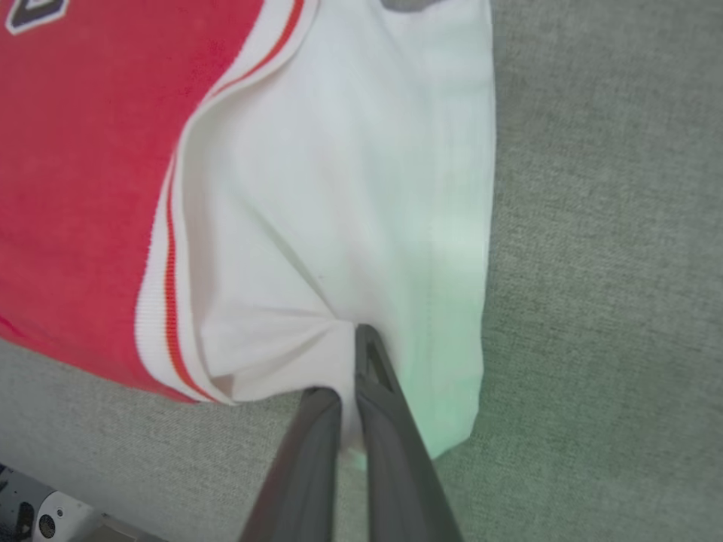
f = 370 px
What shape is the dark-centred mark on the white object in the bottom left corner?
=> It is round.
In three-dimensional space, how far apart are the spot at (715, 476) and the garment at (33, 174) (centimetres)?
=> 22 centimeters
How far away from the viewer does the garment at (33, 174) sit (centimetres)?
=> 11 centimeters
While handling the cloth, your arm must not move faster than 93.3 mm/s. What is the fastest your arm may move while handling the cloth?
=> 93.3 mm/s
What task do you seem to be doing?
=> I seem to be folding or straightening a piece of clothing by gripping its white fabric.
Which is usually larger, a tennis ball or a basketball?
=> A basketball is larger than a tennis ball.
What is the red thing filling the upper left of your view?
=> It is the red part of a garment with white and red striped trim.
How far away from the viewer does the spot at (532, 206) sit (centimetres)?
=> 10 centimeters
How far into the scene is the spot at (715, 476), counting from the camera (centimetres)?
=> 10 centimeters
